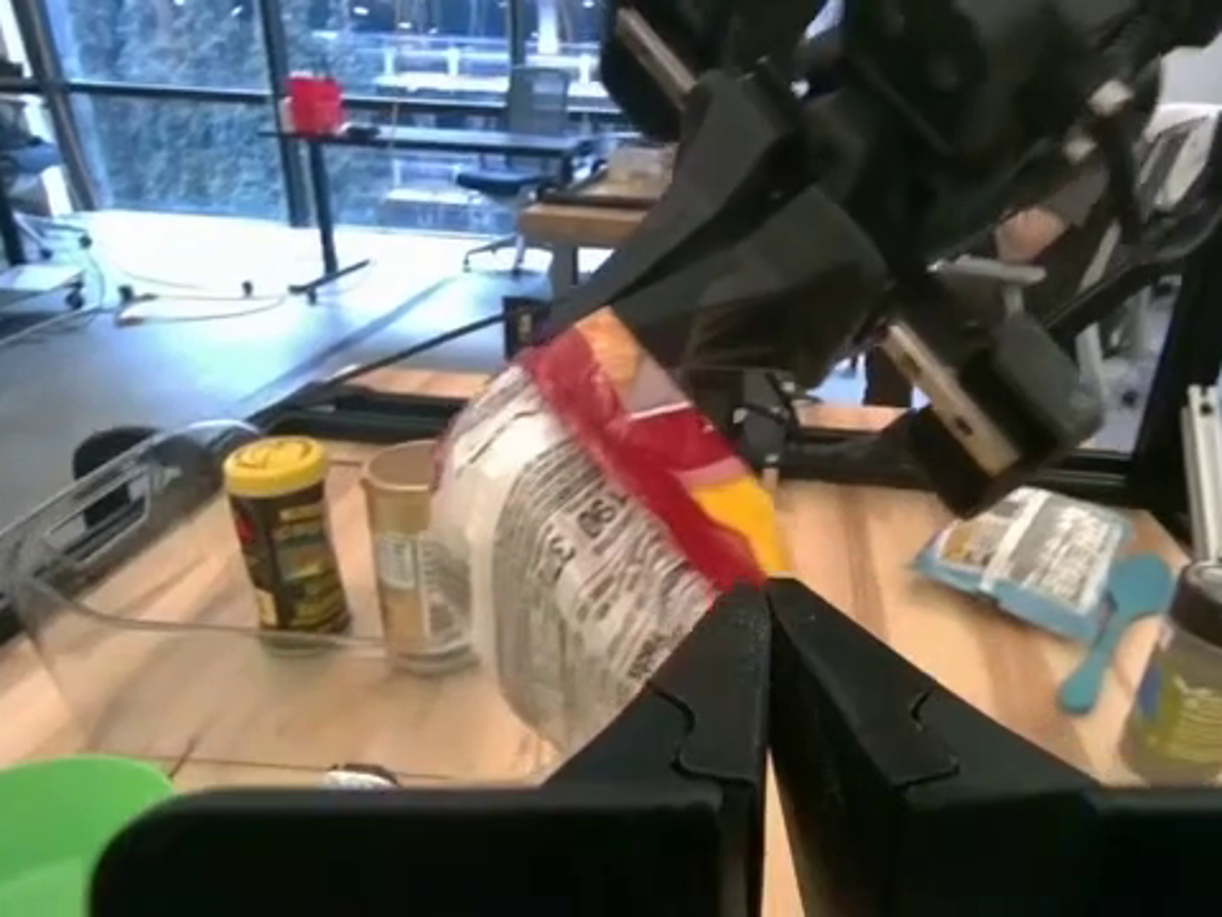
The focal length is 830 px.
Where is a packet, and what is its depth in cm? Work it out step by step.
Pixel: (1029, 556)
Endpoints: (960, 520), (1105, 581)
Apparent size = √((1105 - 960)² + (581 - 520)²) = 157 px
Real size ≈ 9.5 cm
Distance from the camera = focal length · real size / apparent size = 830 · 9.5 / 157 = 50.2 cm
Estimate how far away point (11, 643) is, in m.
0.451
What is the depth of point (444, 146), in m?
3.995
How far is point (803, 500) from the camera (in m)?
0.652
